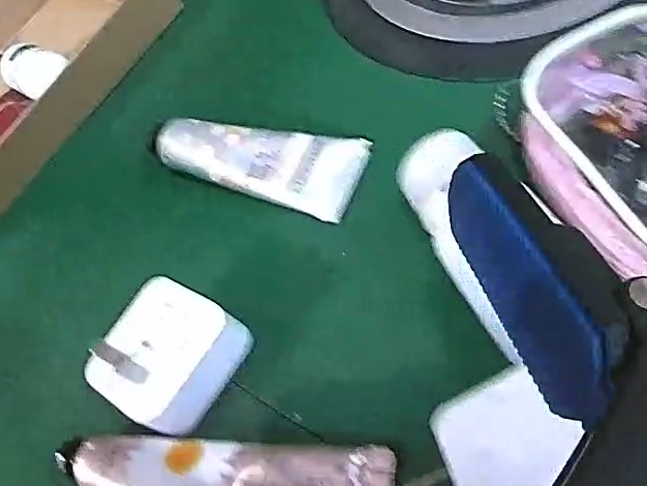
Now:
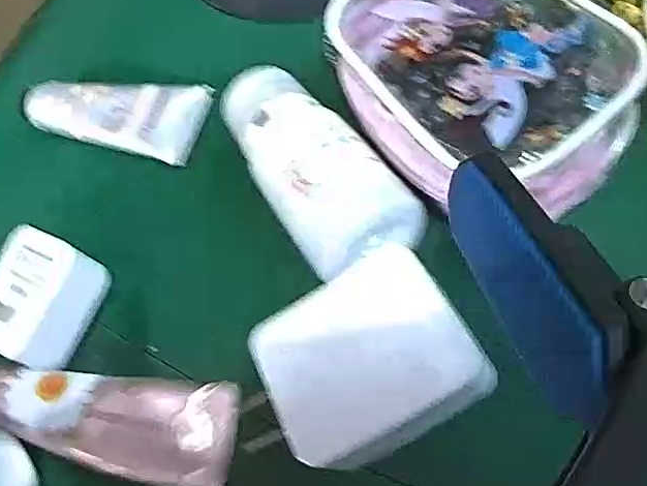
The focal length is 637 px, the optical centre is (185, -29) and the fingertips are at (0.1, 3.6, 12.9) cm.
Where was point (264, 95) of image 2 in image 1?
[449, 160]
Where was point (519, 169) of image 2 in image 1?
out of view
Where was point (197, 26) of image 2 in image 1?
[351, 74]
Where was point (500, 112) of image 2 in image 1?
out of view
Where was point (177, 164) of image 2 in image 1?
[332, 222]
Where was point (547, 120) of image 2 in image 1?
out of view
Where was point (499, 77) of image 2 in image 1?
out of view
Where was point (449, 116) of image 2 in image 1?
out of view
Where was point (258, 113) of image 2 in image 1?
[446, 179]
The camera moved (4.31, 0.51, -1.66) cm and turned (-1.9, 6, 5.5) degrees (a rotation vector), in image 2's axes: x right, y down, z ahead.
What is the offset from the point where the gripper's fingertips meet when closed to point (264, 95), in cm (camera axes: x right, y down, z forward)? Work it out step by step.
In image 1: (449, 160)
Lens distortion: too large to triangulate
Depth by eye ≈ 20.6 cm
Right of the camera = (x - centre x) × depth / focal length = (264 - 185) × 20.6 / 637 = 2.6 cm
Down from the camera = (y - centre y) × depth / focal length = (95 - (-29)) × 20.6 / 637 = 4.0 cm
From the fingertips = (right, down, depth) - fingertips = (2.6, 4.0, 20.6) - (0.1, 3.6, 12.9) = (2.5, 0.4, 7.7) cm
If I closed now, would that point be between the fingertips? no
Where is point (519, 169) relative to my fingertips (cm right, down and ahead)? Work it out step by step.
In image 1: out of view, so can't triangulate
Depth by eye ≈ 13.2 cm
Right of the camera ≈ 8.0 cm
Down from the camera ≈ 4.7 cm
From the fingertips = (right, down, depth) - fingertips = (8.0, 4.7, 13.2) - (0.1, 3.6, 12.9) = (7.9, 1.1, 0.3) cm
If I closed now, would that point be between the fingertips? no
